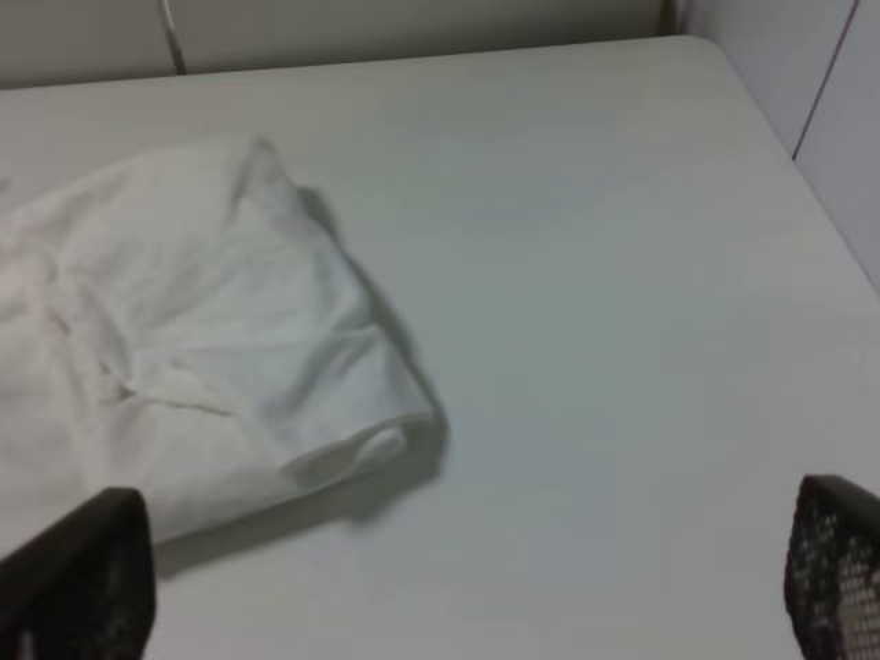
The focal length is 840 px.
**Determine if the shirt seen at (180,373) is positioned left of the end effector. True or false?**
True.

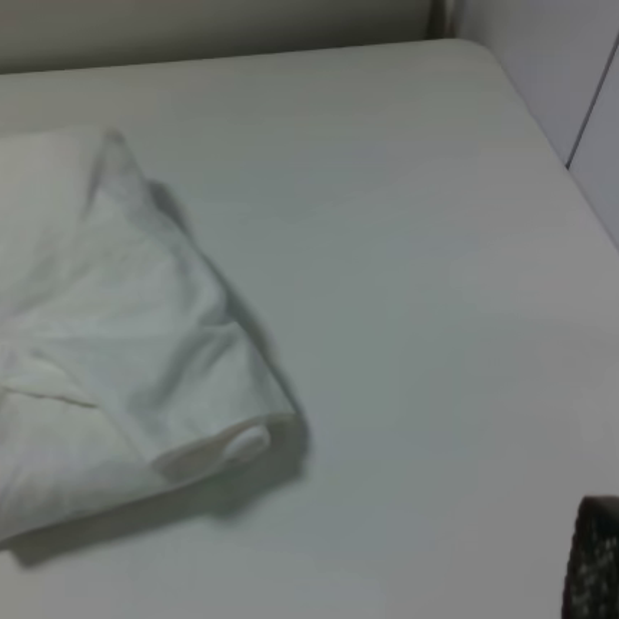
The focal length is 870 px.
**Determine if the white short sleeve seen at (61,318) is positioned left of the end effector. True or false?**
True.

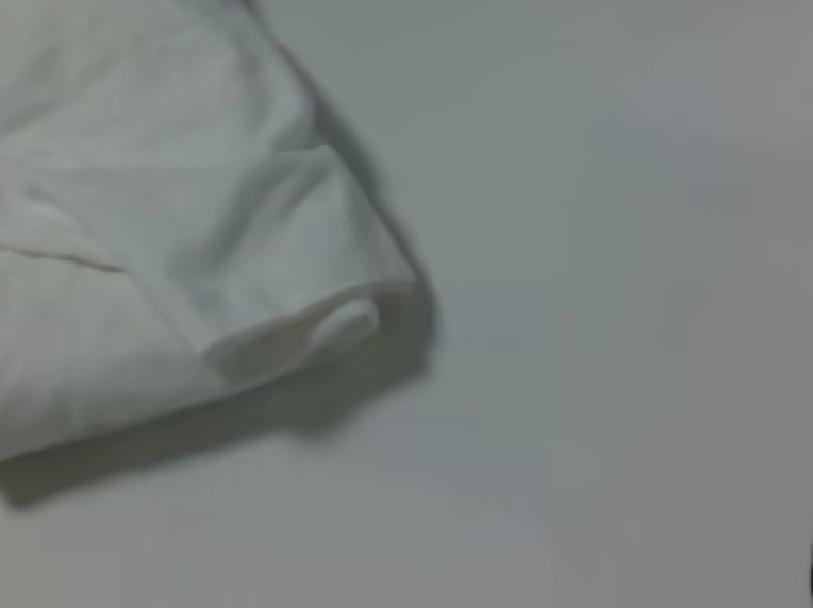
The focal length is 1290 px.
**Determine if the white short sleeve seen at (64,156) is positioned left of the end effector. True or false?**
True.

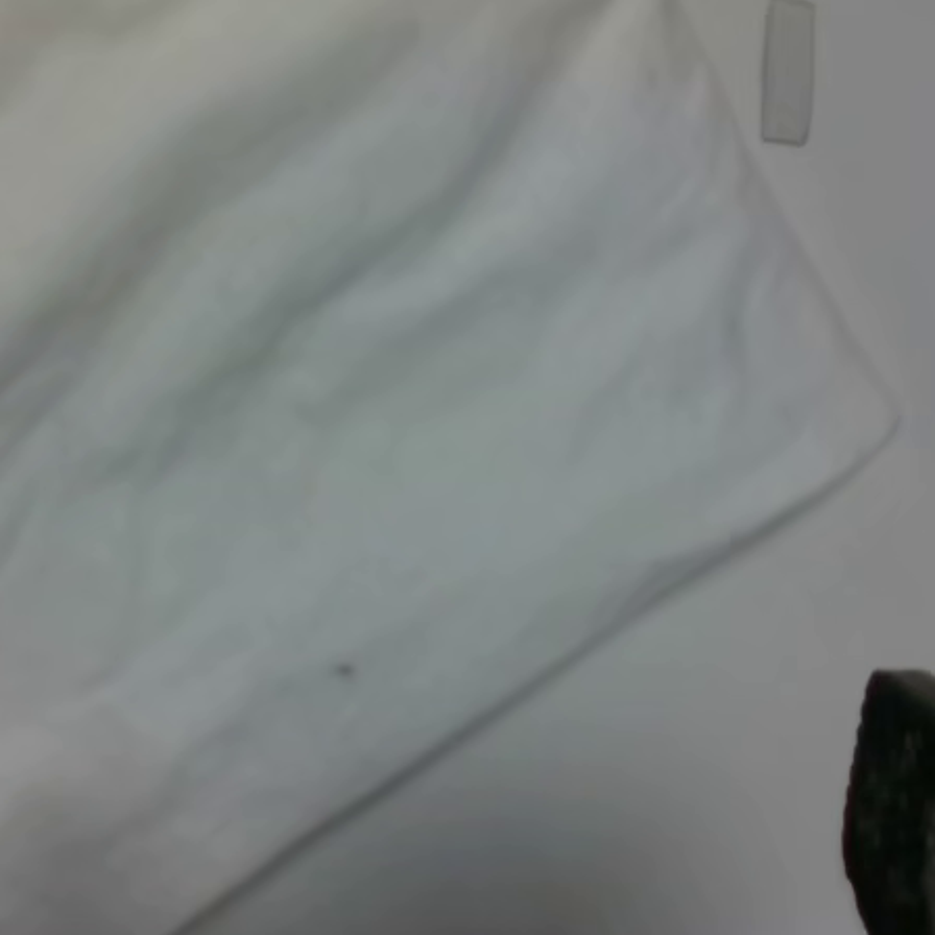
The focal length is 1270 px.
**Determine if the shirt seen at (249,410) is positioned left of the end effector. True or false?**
True.

